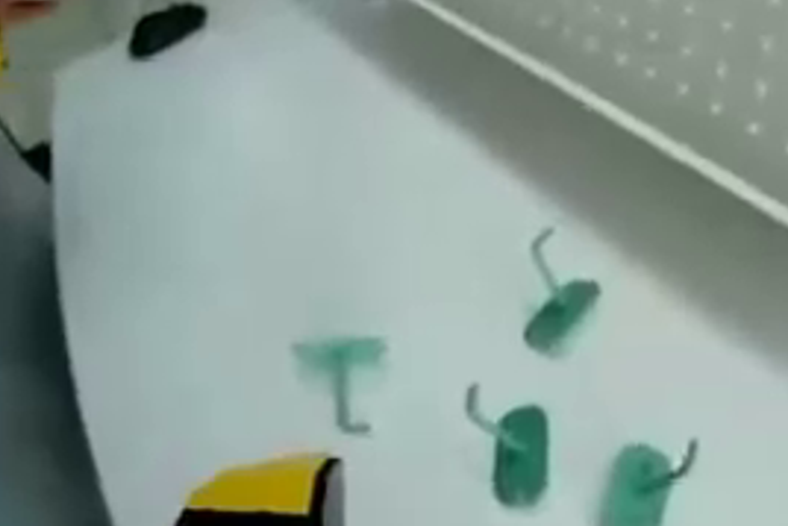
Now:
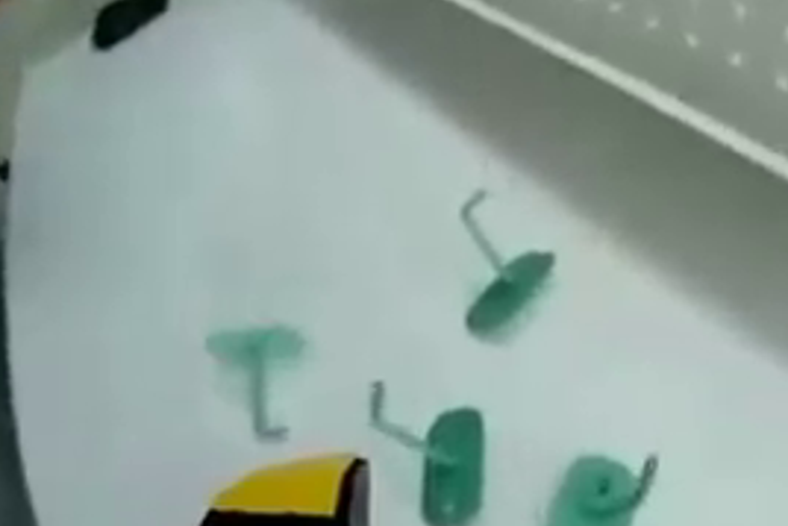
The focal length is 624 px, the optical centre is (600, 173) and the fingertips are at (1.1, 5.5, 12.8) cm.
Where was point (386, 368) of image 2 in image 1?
[463, 373]
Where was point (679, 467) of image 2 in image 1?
[710, 455]
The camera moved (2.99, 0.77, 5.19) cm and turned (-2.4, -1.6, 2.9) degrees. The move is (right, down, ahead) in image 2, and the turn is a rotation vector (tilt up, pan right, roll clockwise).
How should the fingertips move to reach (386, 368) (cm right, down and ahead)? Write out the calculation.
Match in image 1: (463, 373)
Lens distortion: too large to triangulate
Depth: about 22.3 cm
Right of the camera: about -8.3 cm
Down from the camera: about 7.6 cm
Offset = (right, down, depth) - fingertips = (-8.3, 7.6, 22.3) - (1.1, 5.5, 12.8) = (-9.4, 2.1, 9.5) cm
If I closed now, would that point be between the fingertips? no
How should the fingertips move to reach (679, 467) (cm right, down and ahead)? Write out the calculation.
Match in image 1: (710, 455)
Lens distortion: too large to triangulate
Depth: about 19.0 cm
Right of the camera: about 2.6 cm
Down from the camera: about 9.8 cm
Offset = (right, down, depth) - fingertips = (2.6, 9.8, 19.0) - (1.1, 5.5, 12.8) = (1.5, 4.3, 6.2) cm
If I closed now, would that point be between the fingertips? no
